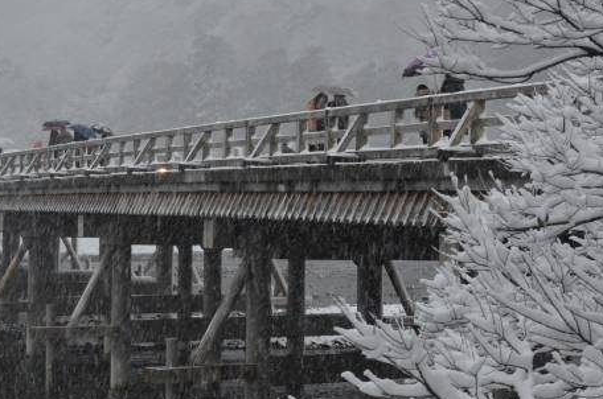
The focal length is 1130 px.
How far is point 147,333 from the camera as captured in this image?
2944cm

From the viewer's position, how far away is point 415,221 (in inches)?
554

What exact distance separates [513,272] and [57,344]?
27.5m

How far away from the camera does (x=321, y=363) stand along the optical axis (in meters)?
21.2

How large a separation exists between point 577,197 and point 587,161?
0.80 m

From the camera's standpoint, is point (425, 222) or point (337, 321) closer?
point (425, 222)

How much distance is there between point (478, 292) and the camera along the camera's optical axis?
282 inches

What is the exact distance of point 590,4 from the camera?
22.2 feet

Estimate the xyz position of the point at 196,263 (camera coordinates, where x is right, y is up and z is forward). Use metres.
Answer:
(-7.05, -4.30, 75.62)

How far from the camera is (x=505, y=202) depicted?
28.1 feet

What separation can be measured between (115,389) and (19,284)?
965 inches

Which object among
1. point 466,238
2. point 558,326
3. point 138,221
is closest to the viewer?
point 558,326

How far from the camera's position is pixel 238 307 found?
37334mm

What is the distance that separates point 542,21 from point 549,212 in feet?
4.51

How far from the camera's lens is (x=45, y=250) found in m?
35.2

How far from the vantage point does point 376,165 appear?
15.0 meters

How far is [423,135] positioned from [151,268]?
158ft

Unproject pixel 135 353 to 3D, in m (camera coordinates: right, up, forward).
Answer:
(-5.04, -4.68, 34.19)

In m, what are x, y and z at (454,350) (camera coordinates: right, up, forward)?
(0.88, -0.88, 6.66)

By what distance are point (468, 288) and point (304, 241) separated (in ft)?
43.5

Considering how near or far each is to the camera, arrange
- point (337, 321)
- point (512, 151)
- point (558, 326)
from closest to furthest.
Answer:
point (558, 326) → point (512, 151) → point (337, 321)

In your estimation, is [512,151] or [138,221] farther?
[138,221]

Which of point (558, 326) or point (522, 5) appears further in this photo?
point (522, 5)
